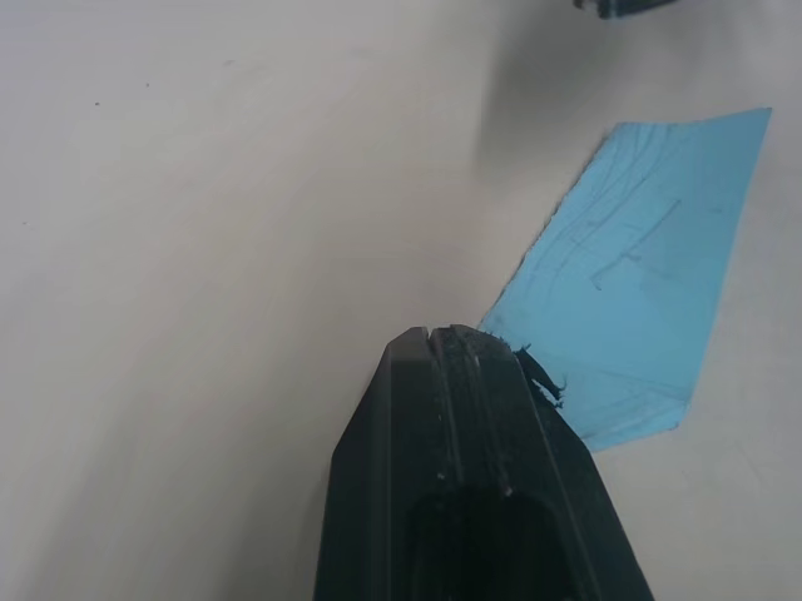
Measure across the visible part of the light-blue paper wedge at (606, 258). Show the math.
True size ≈ 3.8 cm
Endpoints: (538, 239), (719, 290)
Size in the image = √((719 − 538)² + (290 − 239)²) = 188 px
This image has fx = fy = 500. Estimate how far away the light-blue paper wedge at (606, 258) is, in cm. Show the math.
Distance from the camera = focal length × true size / size in the image = 500 × 3.8 / 188 = 10.1 cm
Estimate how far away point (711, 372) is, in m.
0.093
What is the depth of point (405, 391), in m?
0.066
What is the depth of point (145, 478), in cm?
9.0
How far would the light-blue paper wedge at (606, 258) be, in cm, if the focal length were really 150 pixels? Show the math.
Distance from the camera = focal length × true size / size in the image = 150 × 3.8 / 188 = 3.0 cm
